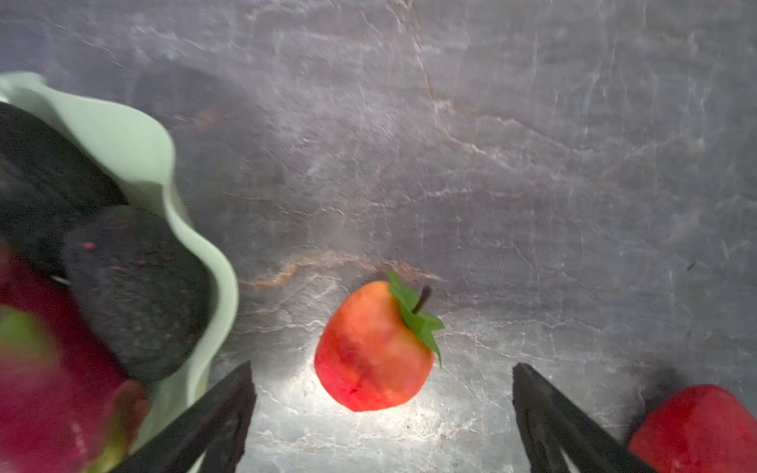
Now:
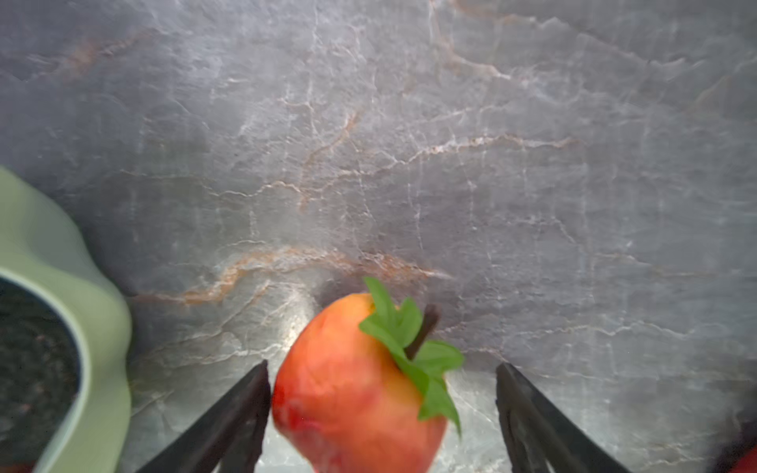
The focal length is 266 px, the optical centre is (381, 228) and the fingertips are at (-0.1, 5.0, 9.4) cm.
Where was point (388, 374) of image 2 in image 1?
[400, 325]
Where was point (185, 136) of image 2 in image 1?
[270, 173]
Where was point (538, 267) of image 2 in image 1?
[502, 276]
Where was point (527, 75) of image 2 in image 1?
[495, 152]
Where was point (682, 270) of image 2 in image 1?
[598, 284]
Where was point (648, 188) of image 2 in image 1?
[574, 228]
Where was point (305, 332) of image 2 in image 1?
[347, 300]
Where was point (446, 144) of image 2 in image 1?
[442, 191]
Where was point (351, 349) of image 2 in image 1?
[378, 308]
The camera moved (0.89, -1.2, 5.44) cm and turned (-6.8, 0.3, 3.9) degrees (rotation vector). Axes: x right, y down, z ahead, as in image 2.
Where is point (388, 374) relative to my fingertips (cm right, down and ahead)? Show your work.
Same point in image 1: (400, 325)
Lens distortion: small
Corrected for the turn = (400, 325) rotated by (6.8, -0.3, -3.9) degrees = (403, 289)
Shift in y = 289 - 374 = -85 px
Pixels from centre = 289 - 228 = 61 px
Depth = (focal length * move down - pixels from centre * move ahead) / shift = (266 * (-1.2) - 61 * 5.44) / (-85) = (-319.2 - 331.84) / (-85) = -651.04 / (-85) = 7.7 cm
Right of the camera ~ 0.2 cm
Down from the camera ~ 3.9 cm
From the fingertips = (right, down, depth) - fingertips = (0.2, 3.9, 7.7) - (-0.1, 5.0, 9.4) = (0.3, -1.1, -1.7) cm
Between the fingers? maybe
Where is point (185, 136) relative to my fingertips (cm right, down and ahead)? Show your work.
Same point in image 1: (270, 173)
Lens distortion: small
Corrected for the turn = (270, 173) rotated by (6.8, -0.3, -3.9) degrees = (260, 147)
Shift in x = 260 - 185 = 75 px
Pixels from centre = 260 - 381 = -121 px
Depth = (focal length * move right - pixels from centre * move ahead) / shift = (266 * 0.89 - (-121) * 5.44) / 75 = (236.74 - (-658.24)) / 75 = 894.98 / 75 = 11.9 cm
Right of the camera ~ -8.8 cm
Down from the camera ~ -3.8 cm
From the fingertips = (right, down, depth) - fingertips = (-8.8, -3.8, 11.9) - (-0.1, 5.0, 9.4) = (-8.7, -8.8, 2.5) cm
Between the fingers? no
